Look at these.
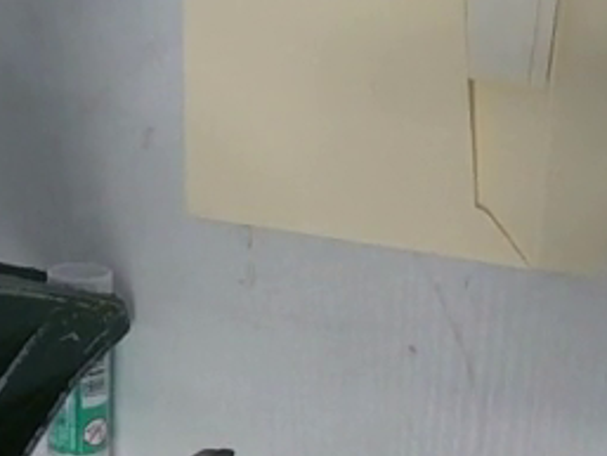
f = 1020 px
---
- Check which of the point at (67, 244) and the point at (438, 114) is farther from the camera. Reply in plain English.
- Comparing the point at (67, 244) with the point at (438, 114), the object at greater depth is the point at (67, 244).
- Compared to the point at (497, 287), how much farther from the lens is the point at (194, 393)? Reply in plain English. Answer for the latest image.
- The point at (194, 393) is more remote from the camera than the point at (497, 287) by 59 millimeters.
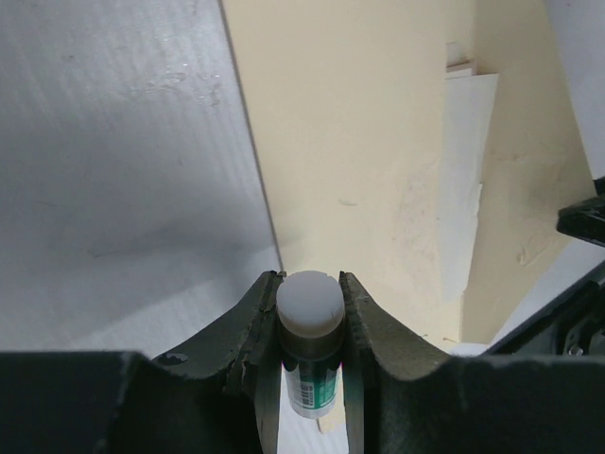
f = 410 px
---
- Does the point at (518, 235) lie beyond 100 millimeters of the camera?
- yes
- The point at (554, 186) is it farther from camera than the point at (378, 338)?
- yes
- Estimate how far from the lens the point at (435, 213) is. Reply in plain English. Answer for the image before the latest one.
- The point at (435, 213) lies at roughly 278 millimeters from the camera.
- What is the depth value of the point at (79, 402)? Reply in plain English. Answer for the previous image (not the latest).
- The camera's distance to the point at (79, 402) comes out to 337 millimeters.
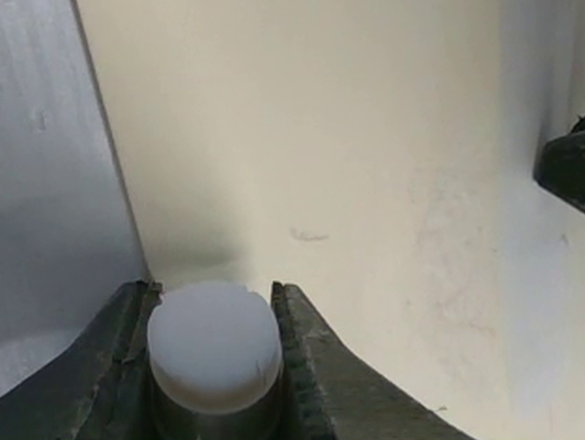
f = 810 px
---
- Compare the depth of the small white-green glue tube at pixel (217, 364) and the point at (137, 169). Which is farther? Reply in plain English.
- Given the small white-green glue tube at pixel (217, 364) and the point at (137, 169), the farther one from the lens is the point at (137, 169).
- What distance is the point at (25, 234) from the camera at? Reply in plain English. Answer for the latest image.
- The depth of the point at (25, 234) is 137 millimeters.
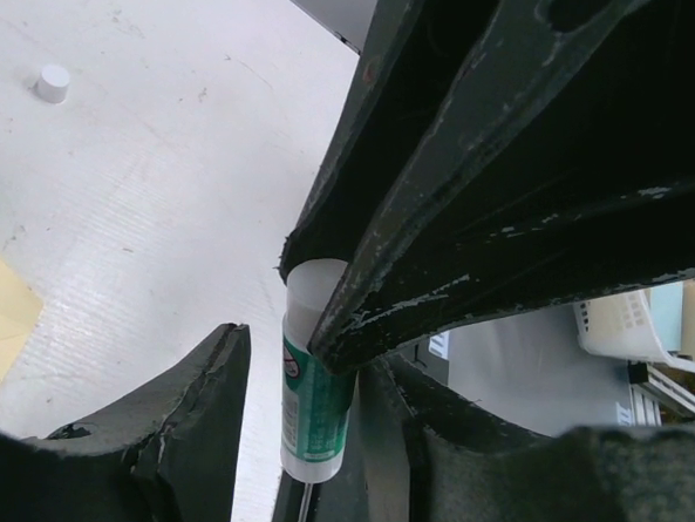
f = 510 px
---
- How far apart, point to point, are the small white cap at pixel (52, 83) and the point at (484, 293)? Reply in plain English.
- Going straight from the small white cap at pixel (52, 83) to the point at (484, 293) covers 362 millimeters.
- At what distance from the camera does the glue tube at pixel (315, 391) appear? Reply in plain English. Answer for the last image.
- The glue tube at pixel (315, 391) is at a depth of 127 millimeters.
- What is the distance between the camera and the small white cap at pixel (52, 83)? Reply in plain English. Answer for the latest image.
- Measured from the camera, the small white cap at pixel (52, 83) is 348 millimeters away.
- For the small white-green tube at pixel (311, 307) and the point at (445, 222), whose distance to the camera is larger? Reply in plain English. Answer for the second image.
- Seen from the camera, of the small white-green tube at pixel (311, 307) and the point at (445, 222) the further one is the point at (445, 222).
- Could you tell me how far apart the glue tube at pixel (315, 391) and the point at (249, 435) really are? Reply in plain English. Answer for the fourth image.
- In the real scene, the glue tube at pixel (315, 391) and the point at (249, 435) are separated by 272 millimeters, point to point.
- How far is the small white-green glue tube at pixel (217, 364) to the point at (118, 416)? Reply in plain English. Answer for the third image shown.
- Straight-line distance, the small white-green glue tube at pixel (217, 364) to the point at (118, 416): 19 millimeters.
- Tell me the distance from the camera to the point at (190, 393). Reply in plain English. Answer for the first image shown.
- Along the camera's viewing axis, the point at (190, 393) is 333 millimeters out.
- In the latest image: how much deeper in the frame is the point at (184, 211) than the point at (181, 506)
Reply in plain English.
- The front-to-back separation from the point at (181, 506) back to the point at (184, 211) is 333 millimeters.
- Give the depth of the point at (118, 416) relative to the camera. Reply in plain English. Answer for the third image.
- The point at (118, 416) sits 89 millimeters from the camera.
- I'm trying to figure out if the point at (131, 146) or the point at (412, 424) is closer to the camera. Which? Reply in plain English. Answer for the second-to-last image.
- The nearer to the camera, of the point at (131, 146) and the point at (412, 424), is the point at (412, 424).
